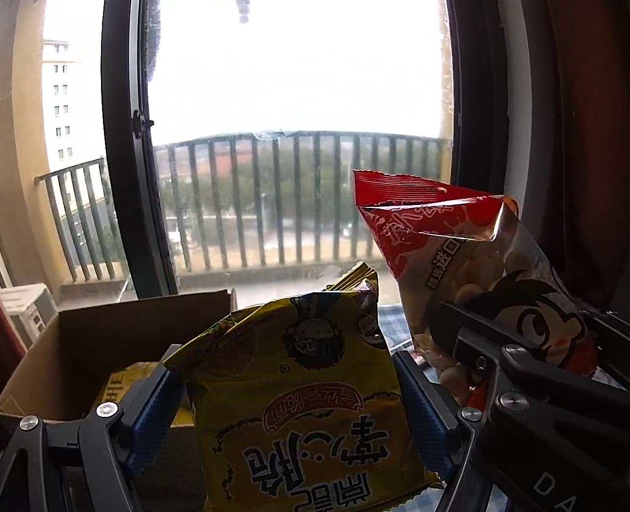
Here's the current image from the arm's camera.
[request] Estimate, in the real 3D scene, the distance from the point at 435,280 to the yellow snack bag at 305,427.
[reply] 8 centimeters
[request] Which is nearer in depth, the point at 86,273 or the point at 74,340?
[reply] the point at 74,340
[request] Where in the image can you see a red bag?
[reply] 471,282
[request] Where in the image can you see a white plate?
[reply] I can't tell, because I don't see any white plate.
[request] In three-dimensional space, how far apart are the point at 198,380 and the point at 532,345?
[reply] 11 centimeters
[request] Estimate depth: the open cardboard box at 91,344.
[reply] 30 centimeters
